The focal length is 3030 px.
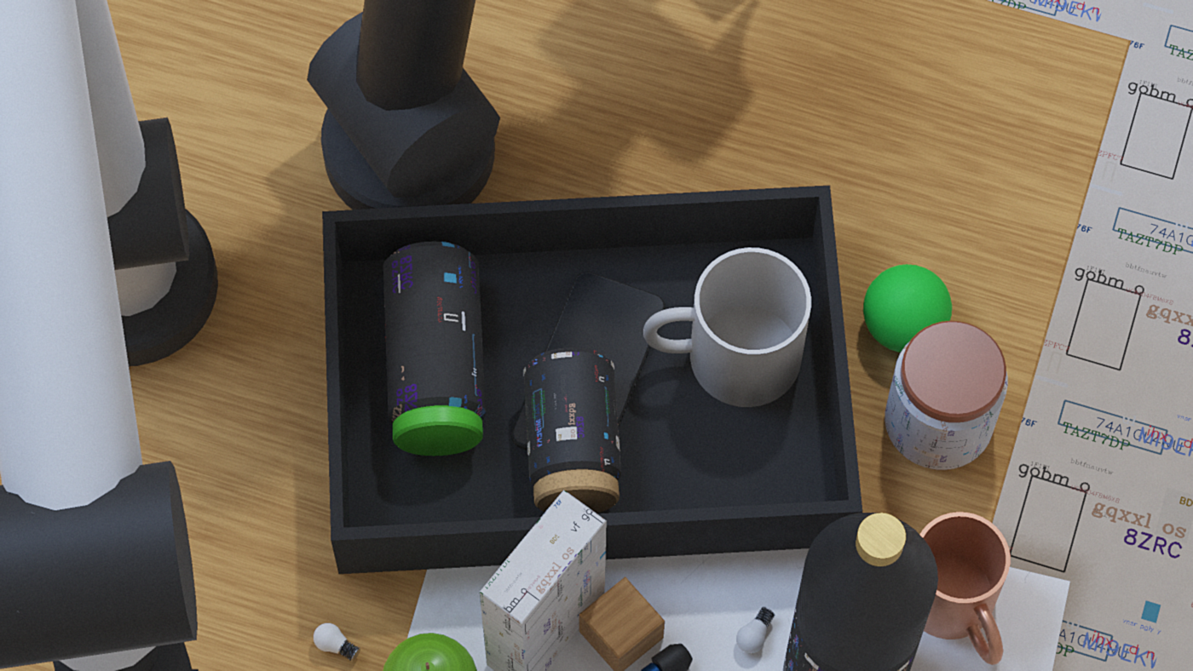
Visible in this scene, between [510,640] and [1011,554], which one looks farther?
[1011,554]

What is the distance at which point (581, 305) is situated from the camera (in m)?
2.300

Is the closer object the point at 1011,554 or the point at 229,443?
the point at 229,443

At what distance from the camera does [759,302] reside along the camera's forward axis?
7.531 feet

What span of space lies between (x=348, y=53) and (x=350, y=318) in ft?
0.671

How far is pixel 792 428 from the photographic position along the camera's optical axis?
2.270m

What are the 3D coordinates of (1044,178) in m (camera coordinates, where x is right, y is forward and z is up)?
(0.348, 2.359, 0.122)

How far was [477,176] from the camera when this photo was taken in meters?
2.322

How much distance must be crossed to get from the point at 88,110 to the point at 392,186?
544 mm

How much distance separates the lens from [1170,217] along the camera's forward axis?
3129 mm

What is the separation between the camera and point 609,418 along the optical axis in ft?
7.240

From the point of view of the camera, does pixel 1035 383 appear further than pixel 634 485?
Yes

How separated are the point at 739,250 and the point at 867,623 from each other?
1.196ft

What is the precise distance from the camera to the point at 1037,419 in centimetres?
304.0

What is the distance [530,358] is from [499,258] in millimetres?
87

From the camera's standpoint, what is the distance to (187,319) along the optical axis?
2273mm

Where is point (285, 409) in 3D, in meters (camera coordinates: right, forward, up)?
(-0.234, 2.280, -0.055)

